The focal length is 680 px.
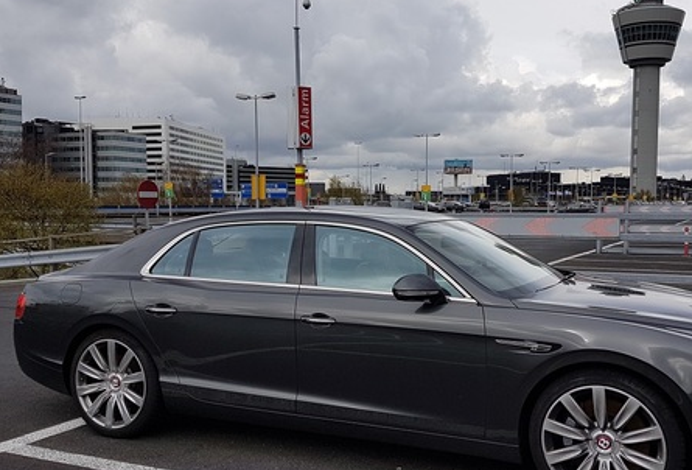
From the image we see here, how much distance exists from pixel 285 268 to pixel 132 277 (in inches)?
45.8

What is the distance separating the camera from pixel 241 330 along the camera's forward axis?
14.4 feet

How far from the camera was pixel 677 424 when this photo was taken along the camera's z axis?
330cm

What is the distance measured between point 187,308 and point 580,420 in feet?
8.27

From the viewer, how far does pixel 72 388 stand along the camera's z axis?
5.00 m

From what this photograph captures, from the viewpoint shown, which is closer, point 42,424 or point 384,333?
point 384,333

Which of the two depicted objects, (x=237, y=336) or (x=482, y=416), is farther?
(x=237, y=336)

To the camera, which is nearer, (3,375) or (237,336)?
(237,336)

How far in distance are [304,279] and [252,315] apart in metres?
0.39

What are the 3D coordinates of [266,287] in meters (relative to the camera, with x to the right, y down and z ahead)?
(-0.50, 0.33, 4.40)

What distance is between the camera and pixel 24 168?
25365 mm

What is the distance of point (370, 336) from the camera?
13.0ft

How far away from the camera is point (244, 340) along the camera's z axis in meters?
4.37

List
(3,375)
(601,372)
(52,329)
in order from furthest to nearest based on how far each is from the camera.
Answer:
1. (3,375)
2. (52,329)
3. (601,372)

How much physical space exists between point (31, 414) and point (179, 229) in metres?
1.87

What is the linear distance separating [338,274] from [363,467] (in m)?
1.16

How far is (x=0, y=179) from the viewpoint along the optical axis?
79.1 feet

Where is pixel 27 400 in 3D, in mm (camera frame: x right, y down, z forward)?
(-2551, 1323, 5774)

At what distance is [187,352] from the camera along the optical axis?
4558 mm

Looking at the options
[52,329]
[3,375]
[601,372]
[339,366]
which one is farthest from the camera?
[3,375]

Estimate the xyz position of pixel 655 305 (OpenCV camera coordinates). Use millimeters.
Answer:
(1754, 403, 3798)

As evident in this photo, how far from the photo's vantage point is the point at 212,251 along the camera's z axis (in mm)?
4727

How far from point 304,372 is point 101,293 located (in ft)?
5.32
